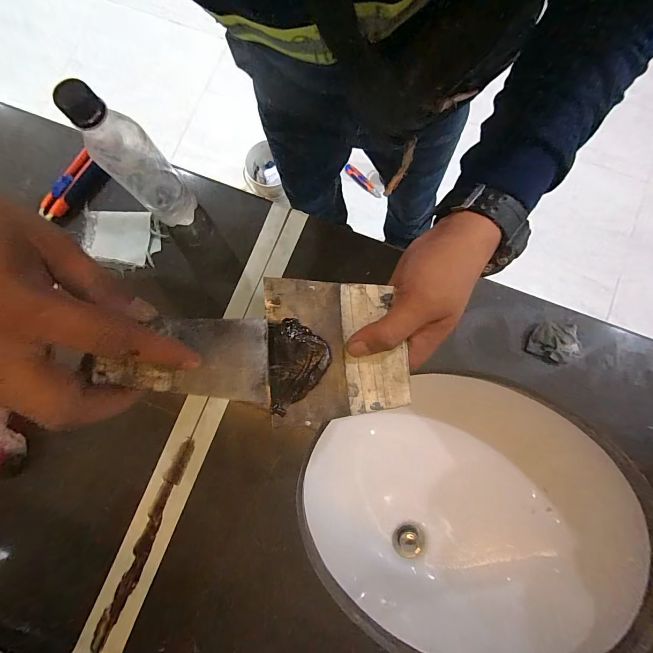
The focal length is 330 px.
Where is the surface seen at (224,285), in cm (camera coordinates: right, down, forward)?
(-14.5, -5.8, 46.4)

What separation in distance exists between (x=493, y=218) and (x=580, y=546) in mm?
510

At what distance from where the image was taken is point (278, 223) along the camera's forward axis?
445 mm

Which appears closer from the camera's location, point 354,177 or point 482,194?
point 482,194

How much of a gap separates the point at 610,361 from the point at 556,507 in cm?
25.0

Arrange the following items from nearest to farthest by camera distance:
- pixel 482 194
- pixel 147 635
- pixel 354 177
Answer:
pixel 482 194 → pixel 147 635 → pixel 354 177

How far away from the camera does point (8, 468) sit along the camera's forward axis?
38.6 cm

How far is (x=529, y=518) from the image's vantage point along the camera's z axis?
51.5cm

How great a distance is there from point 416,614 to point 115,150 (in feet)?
2.326

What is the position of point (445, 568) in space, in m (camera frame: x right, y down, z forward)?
(0.194, 0.392, 0.530)

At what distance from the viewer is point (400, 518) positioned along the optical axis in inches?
22.30

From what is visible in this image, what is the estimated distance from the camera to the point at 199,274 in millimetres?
456

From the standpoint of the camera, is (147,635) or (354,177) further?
(354,177)

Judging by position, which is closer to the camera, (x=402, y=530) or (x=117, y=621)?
(x=117, y=621)

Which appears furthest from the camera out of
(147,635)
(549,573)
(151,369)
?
(549,573)

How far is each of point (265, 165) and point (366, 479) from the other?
108.7 centimetres

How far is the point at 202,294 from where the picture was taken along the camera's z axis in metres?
0.457

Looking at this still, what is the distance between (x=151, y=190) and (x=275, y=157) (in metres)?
0.320

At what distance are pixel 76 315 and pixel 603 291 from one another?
1.687 metres

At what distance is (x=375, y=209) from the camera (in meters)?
1.348

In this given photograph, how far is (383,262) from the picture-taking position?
0.639m

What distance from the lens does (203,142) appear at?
4.647 feet

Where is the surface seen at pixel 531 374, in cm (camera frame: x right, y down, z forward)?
(25.7, 6.0, 40.8)
